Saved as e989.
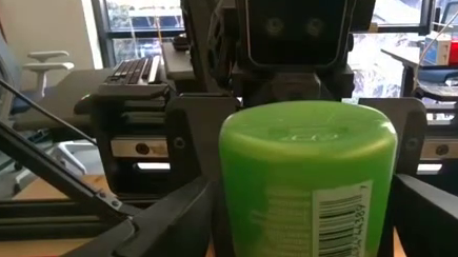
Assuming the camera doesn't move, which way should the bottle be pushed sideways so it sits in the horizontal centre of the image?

left

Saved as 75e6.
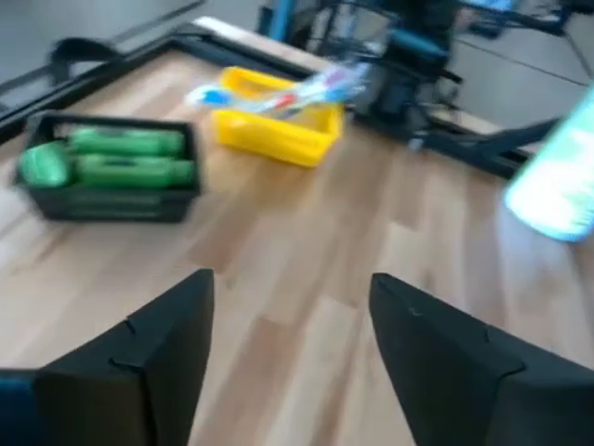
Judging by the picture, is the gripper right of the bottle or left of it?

right

